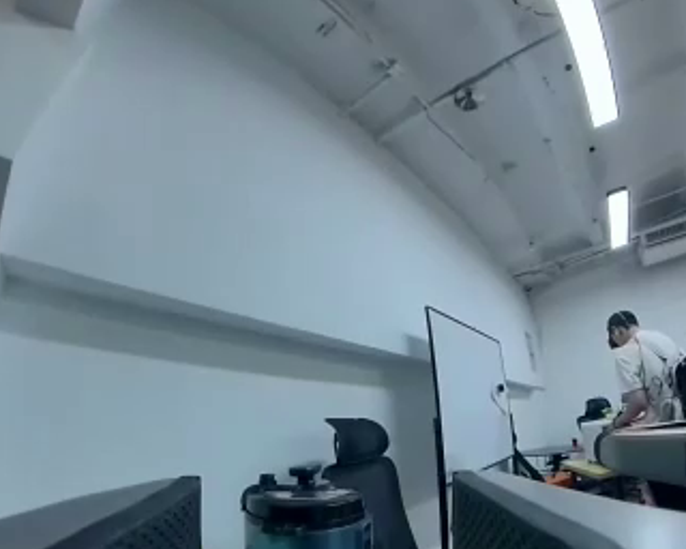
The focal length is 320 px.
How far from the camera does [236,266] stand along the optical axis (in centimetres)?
102.4

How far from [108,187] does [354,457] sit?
1.130m

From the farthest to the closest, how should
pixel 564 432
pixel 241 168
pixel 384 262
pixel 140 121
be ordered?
1. pixel 564 432
2. pixel 384 262
3. pixel 241 168
4. pixel 140 121

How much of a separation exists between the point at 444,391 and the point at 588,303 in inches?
157.75

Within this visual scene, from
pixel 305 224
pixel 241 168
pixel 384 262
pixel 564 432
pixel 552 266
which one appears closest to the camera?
pixel 241 168

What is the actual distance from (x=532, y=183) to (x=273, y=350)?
308.8cm

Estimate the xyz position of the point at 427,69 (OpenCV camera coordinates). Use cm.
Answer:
(55.0, -133.9, 195.7)

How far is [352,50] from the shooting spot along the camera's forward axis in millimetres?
1713

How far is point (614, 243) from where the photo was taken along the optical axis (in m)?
3.122

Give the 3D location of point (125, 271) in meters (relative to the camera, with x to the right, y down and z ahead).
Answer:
(-0.563, -0.022, 0.748)

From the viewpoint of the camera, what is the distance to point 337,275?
139.5 cm

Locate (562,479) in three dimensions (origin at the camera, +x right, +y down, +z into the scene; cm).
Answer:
(184.6, 161.9, 207.1)

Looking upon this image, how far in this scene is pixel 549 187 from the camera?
3.073 m

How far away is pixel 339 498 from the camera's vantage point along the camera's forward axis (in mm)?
480

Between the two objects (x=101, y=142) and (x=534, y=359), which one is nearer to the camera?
(x=101, y=142)

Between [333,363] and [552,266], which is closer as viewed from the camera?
[333,363]

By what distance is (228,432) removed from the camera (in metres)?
0.940

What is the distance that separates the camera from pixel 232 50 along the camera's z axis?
1.422 metres

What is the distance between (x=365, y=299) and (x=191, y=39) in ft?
4.691

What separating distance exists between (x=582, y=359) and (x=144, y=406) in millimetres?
4960

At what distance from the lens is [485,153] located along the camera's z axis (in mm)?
2715

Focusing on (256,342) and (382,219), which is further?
(382,219)

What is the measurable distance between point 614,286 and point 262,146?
4.928 metres
